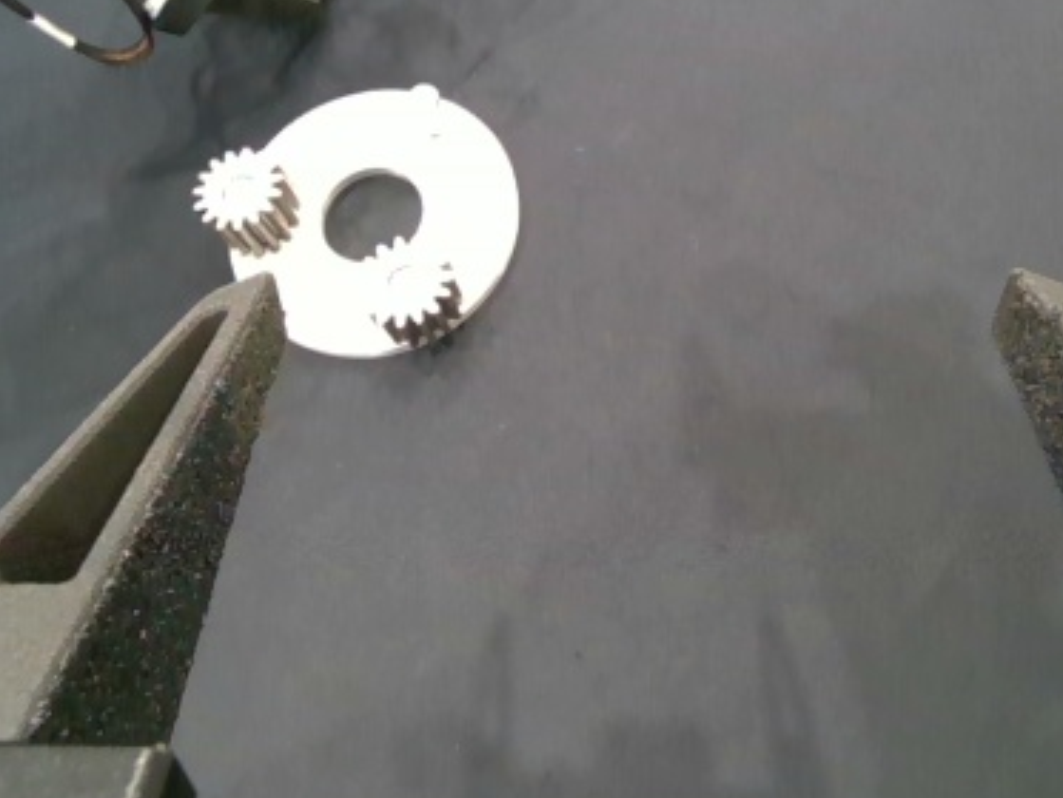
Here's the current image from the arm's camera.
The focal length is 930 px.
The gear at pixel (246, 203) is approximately 4.8 cm in width.
